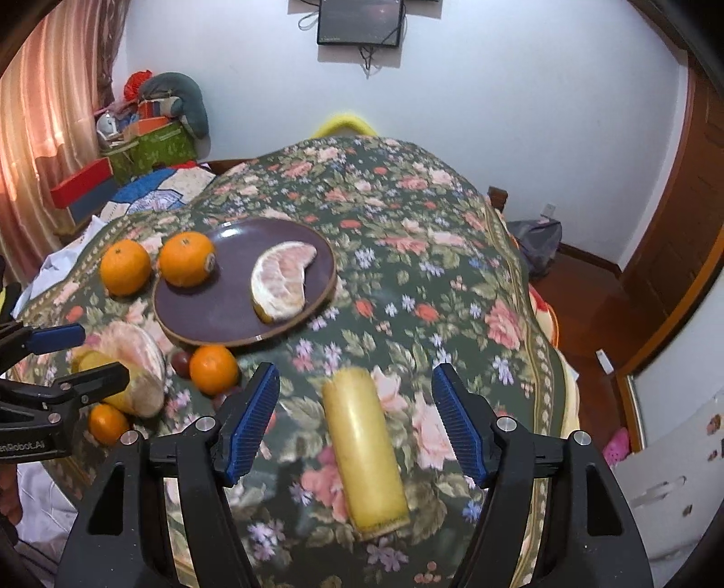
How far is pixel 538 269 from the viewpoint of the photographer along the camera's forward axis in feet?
3.853

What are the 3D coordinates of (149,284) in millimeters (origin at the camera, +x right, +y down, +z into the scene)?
(-235, -18, 259)

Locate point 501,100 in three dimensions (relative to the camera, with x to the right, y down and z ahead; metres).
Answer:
(0.737, -0.997, 0.989)

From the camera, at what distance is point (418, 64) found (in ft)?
3.152

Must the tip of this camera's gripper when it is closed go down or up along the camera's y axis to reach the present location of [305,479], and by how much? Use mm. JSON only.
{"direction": "down", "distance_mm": 73}

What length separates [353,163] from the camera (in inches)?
21.97

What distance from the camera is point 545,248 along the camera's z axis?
1.139 meters

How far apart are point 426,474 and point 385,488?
49 millimetres

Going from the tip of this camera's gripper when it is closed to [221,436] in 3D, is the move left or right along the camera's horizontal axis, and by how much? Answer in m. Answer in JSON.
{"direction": "left", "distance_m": 0.040}

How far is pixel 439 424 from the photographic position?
18.9 centimetres

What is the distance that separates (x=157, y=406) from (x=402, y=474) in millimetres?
175

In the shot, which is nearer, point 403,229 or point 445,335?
point 445,335

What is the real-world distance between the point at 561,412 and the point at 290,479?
0.874 feet

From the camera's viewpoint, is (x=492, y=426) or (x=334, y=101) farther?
(x=334, y=101)

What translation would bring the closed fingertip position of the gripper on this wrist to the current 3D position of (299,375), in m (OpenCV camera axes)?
(-0.041, 0.019, 0.071)

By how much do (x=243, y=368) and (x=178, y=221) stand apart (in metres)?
0.290

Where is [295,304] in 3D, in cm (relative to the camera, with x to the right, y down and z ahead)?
(-4.8, 0.4, 22.6)

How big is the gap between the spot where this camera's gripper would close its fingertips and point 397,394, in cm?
8.3

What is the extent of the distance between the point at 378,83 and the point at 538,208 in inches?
45.39

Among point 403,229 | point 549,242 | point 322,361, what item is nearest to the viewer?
point 322,361

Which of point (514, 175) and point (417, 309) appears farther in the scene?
point (514, 175)

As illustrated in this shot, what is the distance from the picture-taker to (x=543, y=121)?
98.4cm

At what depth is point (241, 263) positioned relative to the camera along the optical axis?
0.289 m

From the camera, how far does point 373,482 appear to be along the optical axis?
12.9 cm

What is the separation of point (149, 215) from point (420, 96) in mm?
1309

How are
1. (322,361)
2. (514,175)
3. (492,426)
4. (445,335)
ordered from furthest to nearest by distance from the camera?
(514,175) → (445,335) → (322,361) → (492,426)

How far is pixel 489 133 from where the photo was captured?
3.726ft
